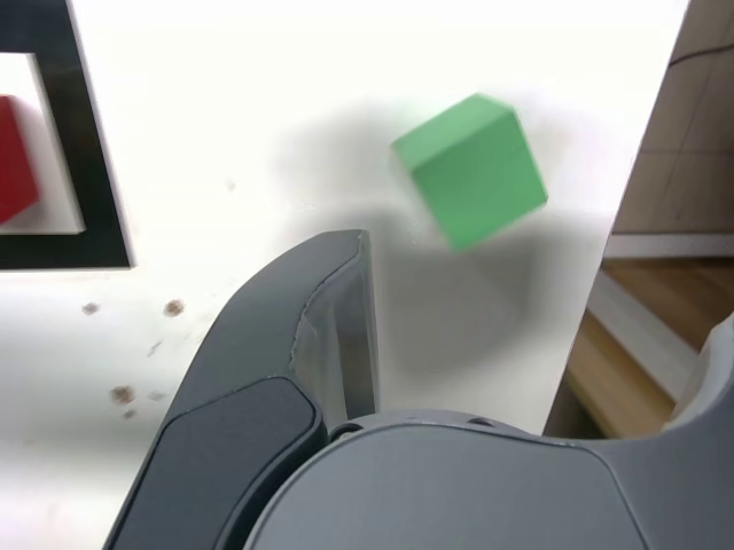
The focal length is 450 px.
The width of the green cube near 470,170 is 40 mm.
